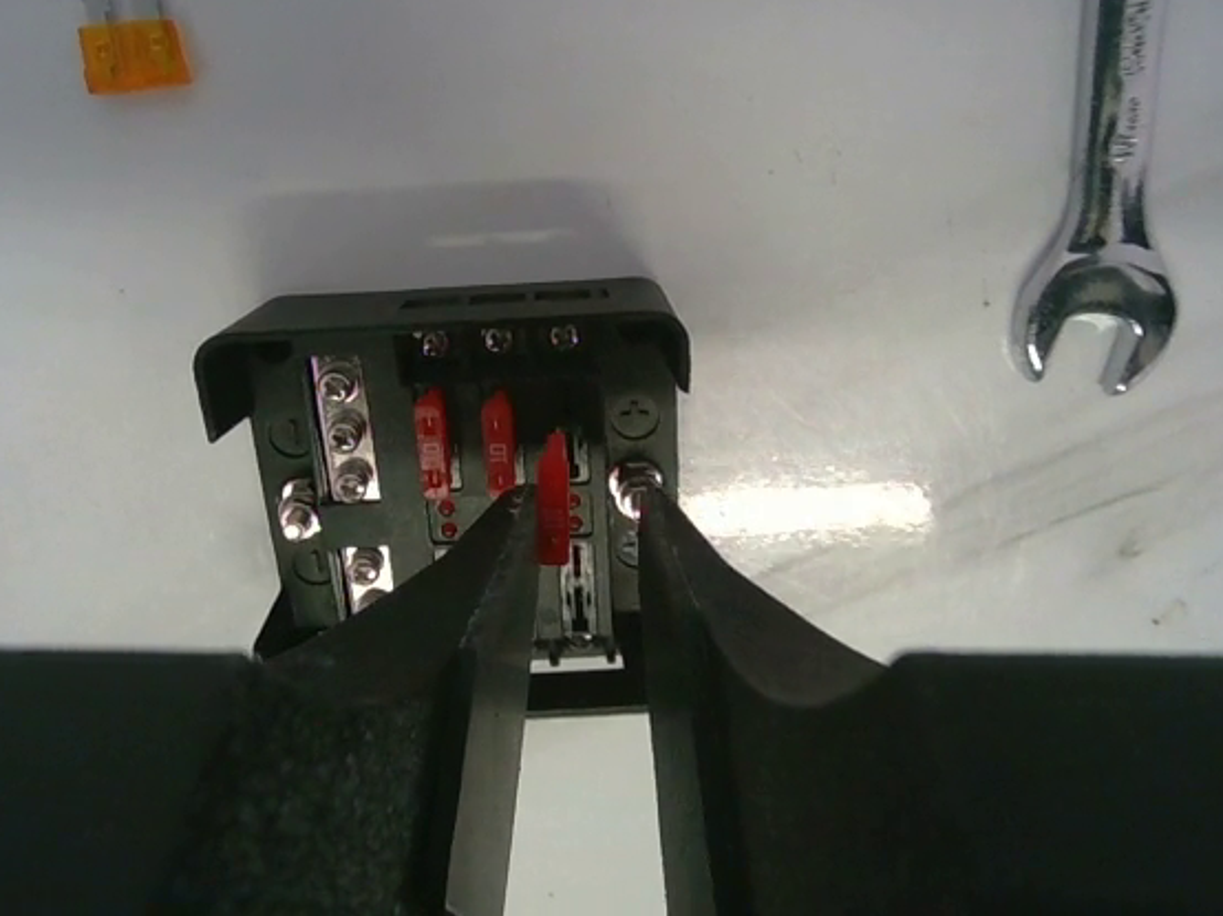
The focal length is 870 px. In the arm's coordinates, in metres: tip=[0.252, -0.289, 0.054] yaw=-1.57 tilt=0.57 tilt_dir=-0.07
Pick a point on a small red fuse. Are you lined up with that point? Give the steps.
Small red fuse: pixel (433, 418)
Spot straight below the gripper: (549, 481)
Gap right in the picture: about -0.021 m
Gap up in the picture: about 0.011 m
Picture right, in the arm's axes = (cos(yaw), sin(yaw)) = (cos(-1.57), sin(-1.57)) = (0.001, -1.000)
Picture up, in the arm's axes = (-sin(yaw), cos(yaw)) = (1.000, 0.001)
Move = gap right * picture right + gap up * picture up = -0.021 * (0.001, -1.000) + 0.011 * (1.000, 0.001) = (0.011, 0.021) m
New position = tip + move = (0.252, -0.289) + (0.011, 0.021) = (0.263, -0.268) m
Distance to move = sqrt(0.011^2 + 0.021^2) = 0.024 m
Lined up (within 0.02 m)? 0.024 >= 0.02, so no
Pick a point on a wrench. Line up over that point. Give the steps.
Wrench: pixel (1100, 268)
Spot straight below the gripper: (549, 481)
Gap right in the picture: about 0.115 m
Gap up in the picture: about 0.034 m
Picture right, in the arm's axes = (cos(yaw), sin(yaw)) = (cos(-1.57), sin(-1.57)) = (0.001, -1.000)
Picture up, in the arm's axes = (-sin(yaw), cos(yaw)) = (1.000, 0.001)
Move = gap right * picture right + gap up * picture up = 0.115 * (0.001, -1.000) + 0.034 * (1.000, 0.001) = (0.034, -0.115) m
New position = tip + move = (0.252, -0.289) + (0.034, -0.115) = (0.286, -0.404) m
Distance to move = sqrt(0.034^2 + (-0.115)^2) = 0.120 m
Lined up before moving (within 0.02 m)? 0.120 >= 0.02, so no
